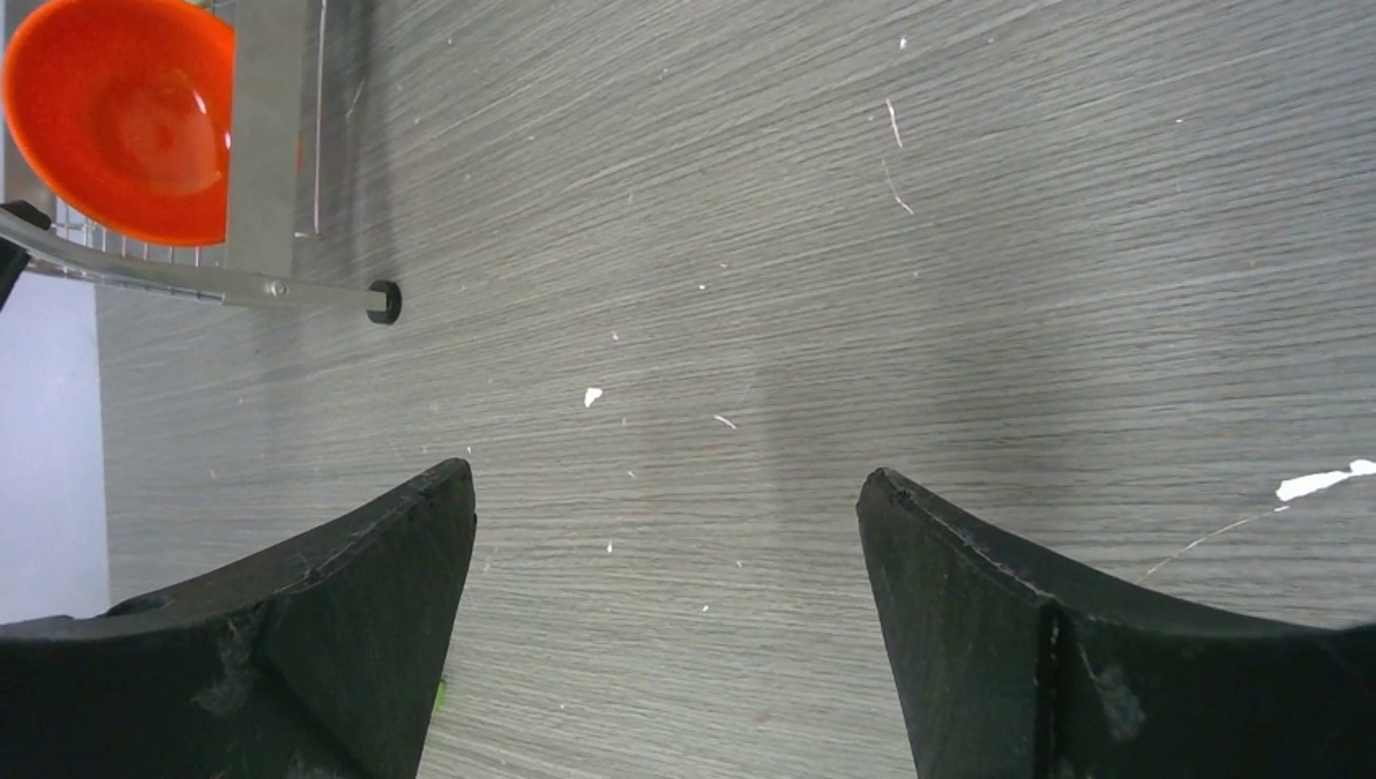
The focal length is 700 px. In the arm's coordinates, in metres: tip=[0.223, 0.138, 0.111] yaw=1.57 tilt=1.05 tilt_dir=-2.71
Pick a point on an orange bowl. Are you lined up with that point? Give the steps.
Orange bowl: at (117, 64)
Where the gripper would land, going straight down: (847, 461)
Error right in the picture: about -0.290 m
Error up in the picture: about 0.173 m
Picture right, in the arm's axes = (cos(yaw), sin(yaw)) = (cos(1.57), sin(1.57)) = (0.001, 1.000)
Picture up, in the arm's axes = (-sin(yaw), cos(yaw)) = (-1.000, 0.001)
Move = error right * picture right + error up * picture up = -0.290 * (0.001, 1.000) + 0.173 * (-1.000, 0.001) = (-0.173, -0.290) m
Goal = tip + move = (0.223, 0.138) + (-0.173, -0.290) = (0.050, -0.152) m
Distance to move = sqrt((-0.173)^2 + (-0.290)^2) = 0.338 m
Lined up (within 0.02 m)? 0.338 >= 0.02, so no
